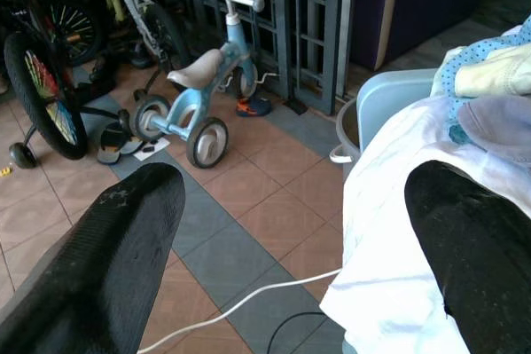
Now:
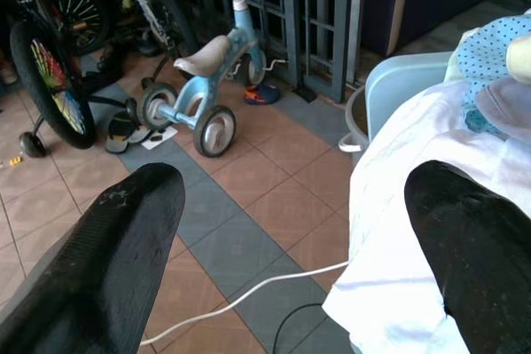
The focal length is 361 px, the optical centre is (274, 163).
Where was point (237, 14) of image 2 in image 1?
[229, 29]
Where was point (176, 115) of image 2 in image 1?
[169, 127]
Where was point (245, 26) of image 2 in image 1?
[238, 40]
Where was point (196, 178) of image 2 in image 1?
[189, 189]
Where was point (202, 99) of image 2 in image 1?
[195, 111]
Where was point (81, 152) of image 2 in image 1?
[72, 162]
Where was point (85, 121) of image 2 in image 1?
[77, 132]
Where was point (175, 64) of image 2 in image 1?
[169, 76]
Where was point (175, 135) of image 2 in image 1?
[167, 146]
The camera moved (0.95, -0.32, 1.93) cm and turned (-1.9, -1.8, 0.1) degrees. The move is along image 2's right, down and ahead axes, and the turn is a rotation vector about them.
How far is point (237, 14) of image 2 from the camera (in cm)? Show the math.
In image 1: (229, 29)
Lens distortion: small
Corrected for the turn = (229, 29) rotated by (1.9, 1.8, -0.1) degrees = (240, 16)
Disparity in x = 240 − 237 = 3 px, too small to triangulate
Depth by eye ≈ 126.8 cm
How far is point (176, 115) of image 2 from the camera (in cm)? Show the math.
In image 1: (169, 127)
Lens distortion: small
Corrected for the turn = (169, 127) rotated by (1.9, 1.8, -0.1) degrees = (181, 115)
Disparity in x = 181 − 176 = 5 px, too small to triangulate
Depth by eye ≈ 125.7 cm
